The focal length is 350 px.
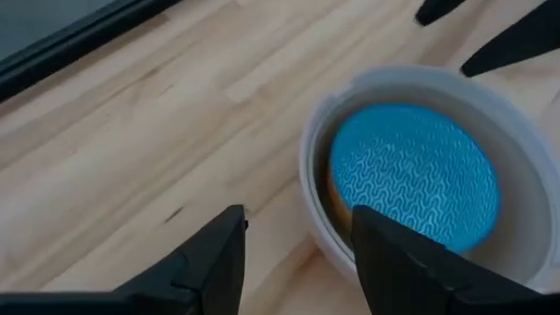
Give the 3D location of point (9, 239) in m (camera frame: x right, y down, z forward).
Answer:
(-0.217, 0.066, 0.275)

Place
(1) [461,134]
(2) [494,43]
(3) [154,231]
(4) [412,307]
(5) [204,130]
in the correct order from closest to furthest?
1. (4) [412,307]
2. (2) [494,43]
3. (1) [461,134]
4. (3) [154,231]
5. (5) [204,130]

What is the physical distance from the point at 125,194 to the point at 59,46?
0.180 m

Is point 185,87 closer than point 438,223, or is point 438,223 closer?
point 438,223

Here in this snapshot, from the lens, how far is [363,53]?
410mm

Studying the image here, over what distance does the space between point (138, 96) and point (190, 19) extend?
121 millimetres

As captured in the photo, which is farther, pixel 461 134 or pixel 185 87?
pixel 185 87

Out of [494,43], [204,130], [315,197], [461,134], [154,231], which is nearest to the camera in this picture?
[494,43]

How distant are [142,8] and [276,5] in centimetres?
15.7

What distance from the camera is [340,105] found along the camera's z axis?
26.4cm

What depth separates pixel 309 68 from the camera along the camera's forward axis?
0.392 m

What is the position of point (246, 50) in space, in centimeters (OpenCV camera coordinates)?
(-3.8, -11.9, 39.5)

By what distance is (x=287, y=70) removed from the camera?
1.268 ft

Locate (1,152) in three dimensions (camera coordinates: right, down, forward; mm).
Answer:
(-251, -5, 309)

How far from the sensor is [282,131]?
13.70 inches

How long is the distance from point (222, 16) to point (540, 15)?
0.335 meters

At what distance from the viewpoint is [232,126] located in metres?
0.345

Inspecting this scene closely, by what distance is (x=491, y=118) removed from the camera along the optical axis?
0.867 feet

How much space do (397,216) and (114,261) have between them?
0.709 ft

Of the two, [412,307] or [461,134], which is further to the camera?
[461,134]

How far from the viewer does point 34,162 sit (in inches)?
12.10

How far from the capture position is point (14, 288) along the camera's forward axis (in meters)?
0.258

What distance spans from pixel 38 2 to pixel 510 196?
49.1 centimetres
